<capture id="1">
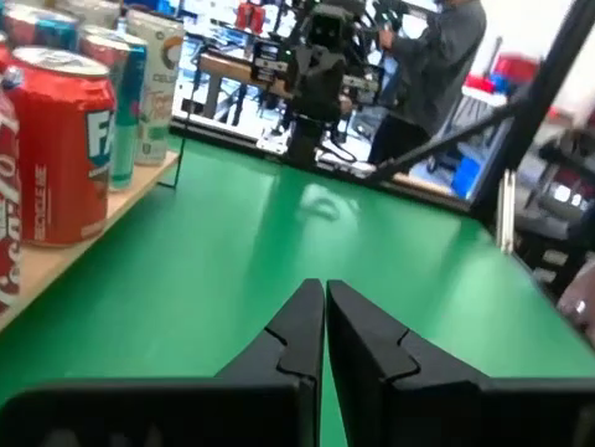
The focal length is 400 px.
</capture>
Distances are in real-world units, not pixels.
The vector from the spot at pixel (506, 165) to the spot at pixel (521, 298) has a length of 303 millimeters.
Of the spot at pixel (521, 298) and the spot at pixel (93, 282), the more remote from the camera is the spot at pixel (521, 298).
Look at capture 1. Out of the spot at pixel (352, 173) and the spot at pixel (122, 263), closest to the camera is the spot at pixel (122, 263).
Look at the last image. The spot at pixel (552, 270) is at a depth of 804 millimeters.
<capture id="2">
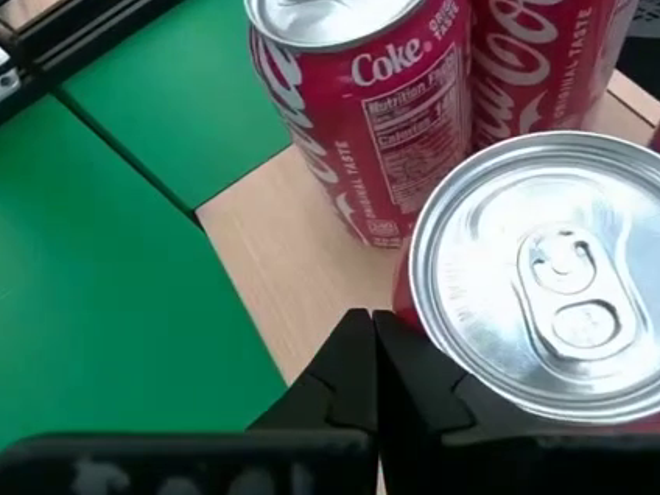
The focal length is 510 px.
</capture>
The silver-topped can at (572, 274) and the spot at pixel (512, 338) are 16 millimeters apart.
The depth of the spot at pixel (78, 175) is 364 millimeters.
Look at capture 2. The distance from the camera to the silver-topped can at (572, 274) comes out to 92 millimeters.
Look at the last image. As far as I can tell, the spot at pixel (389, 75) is 129 millimeters from the camera.
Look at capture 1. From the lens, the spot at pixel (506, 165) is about 743 millimeters away.
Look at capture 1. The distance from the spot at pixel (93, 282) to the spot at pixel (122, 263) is 36 millimeters.
